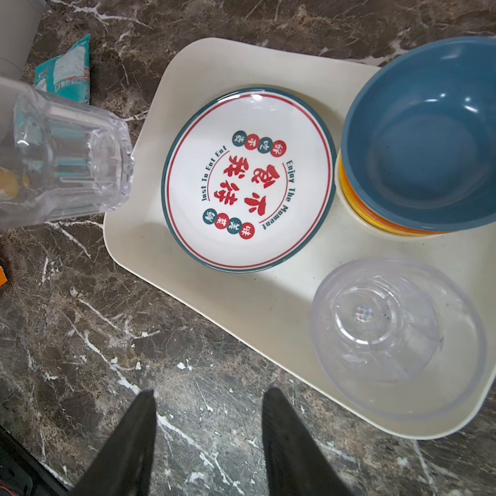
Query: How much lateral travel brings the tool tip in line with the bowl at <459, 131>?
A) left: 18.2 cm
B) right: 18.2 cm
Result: B
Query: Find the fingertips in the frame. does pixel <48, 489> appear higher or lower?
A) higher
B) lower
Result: B
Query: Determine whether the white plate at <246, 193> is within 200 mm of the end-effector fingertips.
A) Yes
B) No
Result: B
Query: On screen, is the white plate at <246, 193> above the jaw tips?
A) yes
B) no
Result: A
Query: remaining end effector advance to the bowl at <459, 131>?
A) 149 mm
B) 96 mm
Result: A
